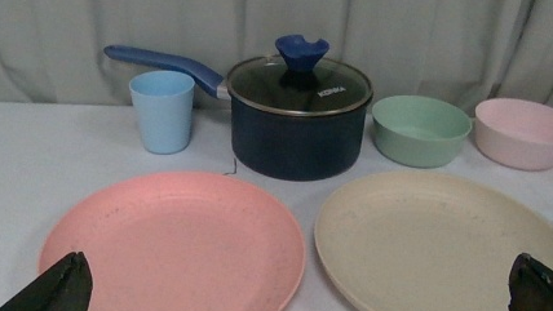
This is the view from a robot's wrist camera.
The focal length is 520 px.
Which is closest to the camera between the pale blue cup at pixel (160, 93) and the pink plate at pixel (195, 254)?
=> the pink plate
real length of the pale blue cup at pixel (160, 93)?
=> 10.0 centimetres
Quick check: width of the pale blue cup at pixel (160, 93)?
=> 6.4 centimetres
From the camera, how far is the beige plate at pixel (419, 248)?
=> 48.1 centimetres
